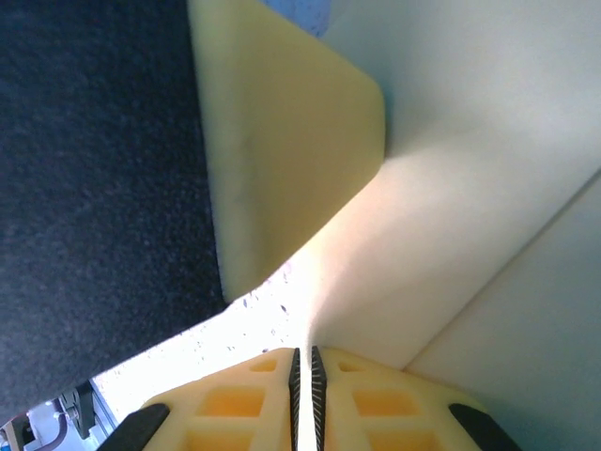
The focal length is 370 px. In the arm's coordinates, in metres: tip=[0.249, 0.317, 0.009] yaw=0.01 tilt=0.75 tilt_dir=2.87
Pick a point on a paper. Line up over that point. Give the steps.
Paper: pixel (470, 216)
Spot straight below the gripper: (317, 358)
Error right in the picture ≈ 0.034 m
Error up in the picture ≈ 0.044 m
Picture right, in the arm's axes = (cos(yaw), sin(yaw)) = (cos(0.01), sin(0.01)) = (1.000, 0.010)
Picture up, in the arm's axes = (-sin(yaw), cos(yaw)) = (-0.010, 1.000)
Move = error right × picture right + error up × picture up = 0.034 × (1.000, 0.010) + 0.044 × (-0.010, 1.000) = (0.034, 0.044) m
Goal = tip + move = (0.249, 0.317) + (0.034, 0.044) = (0.283, 0.361) m
Length of the move = √(0.034² + 0.044²) = 0.056 m
Already lined up (within 0.02 m)? 0.056 ≥ 0.02, so no
